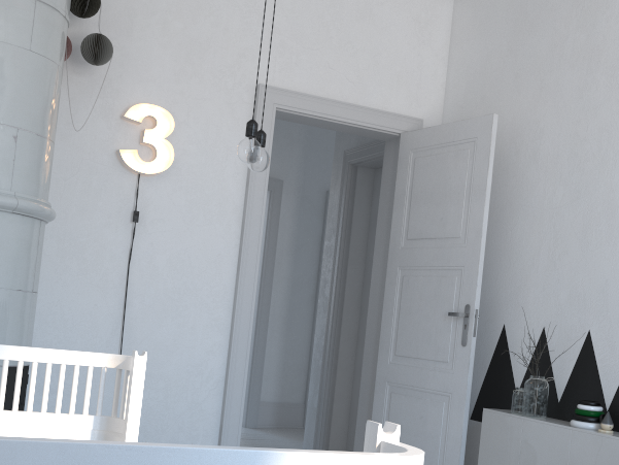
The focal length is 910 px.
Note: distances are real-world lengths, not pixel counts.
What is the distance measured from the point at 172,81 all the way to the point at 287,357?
153 inches

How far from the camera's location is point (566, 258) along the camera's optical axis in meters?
4.15

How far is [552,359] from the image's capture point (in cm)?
413

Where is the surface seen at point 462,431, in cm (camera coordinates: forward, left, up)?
(438, -75, -97)

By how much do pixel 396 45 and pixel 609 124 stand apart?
1.61 m

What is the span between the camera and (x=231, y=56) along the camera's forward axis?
4885mm

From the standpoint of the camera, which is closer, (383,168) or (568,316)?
(568,316)

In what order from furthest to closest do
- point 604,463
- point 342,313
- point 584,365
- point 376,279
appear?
point 342,313, point 376,279, point 584,365, point 604,463

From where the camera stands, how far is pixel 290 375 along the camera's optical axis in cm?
813

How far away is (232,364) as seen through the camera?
187 inches

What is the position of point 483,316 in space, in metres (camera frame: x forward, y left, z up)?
(4.69, -0.90, -0.43)

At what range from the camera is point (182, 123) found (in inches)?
187

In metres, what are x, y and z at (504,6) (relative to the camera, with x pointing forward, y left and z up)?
(4.95, -1.04, 1.20)

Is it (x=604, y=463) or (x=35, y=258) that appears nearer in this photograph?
(x=604, y=463)

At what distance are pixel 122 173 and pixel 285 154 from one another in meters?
3.61

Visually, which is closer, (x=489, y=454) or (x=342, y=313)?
(x=489, y=454)

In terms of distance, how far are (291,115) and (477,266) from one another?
1.35 metres

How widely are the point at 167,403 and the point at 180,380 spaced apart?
0.44 feet

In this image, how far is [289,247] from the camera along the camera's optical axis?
321 inches

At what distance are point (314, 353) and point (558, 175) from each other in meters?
2.80

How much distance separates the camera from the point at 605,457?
348 cm

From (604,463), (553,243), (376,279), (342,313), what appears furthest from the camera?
(342,313)

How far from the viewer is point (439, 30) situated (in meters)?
5.40
